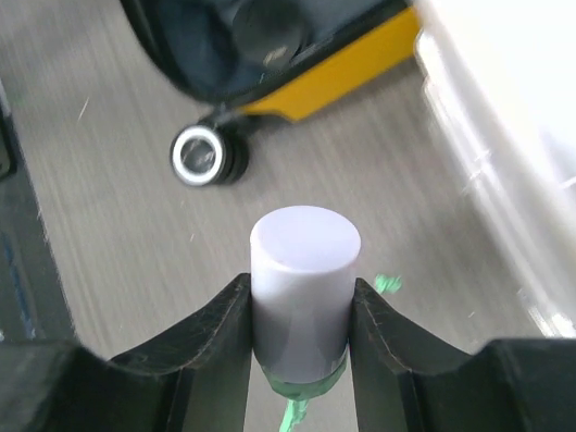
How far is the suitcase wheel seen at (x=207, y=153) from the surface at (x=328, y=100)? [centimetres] Approximately 10.9 cm
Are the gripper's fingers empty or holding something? Holding something
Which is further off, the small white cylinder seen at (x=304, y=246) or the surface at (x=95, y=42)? The surface at (x=95, y=42)
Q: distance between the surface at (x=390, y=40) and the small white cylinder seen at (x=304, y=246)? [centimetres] Approximately 22.4 cm
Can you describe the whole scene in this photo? Two black gripper fingers hold a white cylinder with a green lower end above a plain greyish floor. Behind it is a black and yellow object with a small caster wheel. A large, pale, blurry surface fills the right side, and something dark lies along the left edge.
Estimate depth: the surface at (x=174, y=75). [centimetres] Approximately 29.0 cm
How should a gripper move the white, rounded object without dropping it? Keep a steady, even grip on both of its sides while moving it.
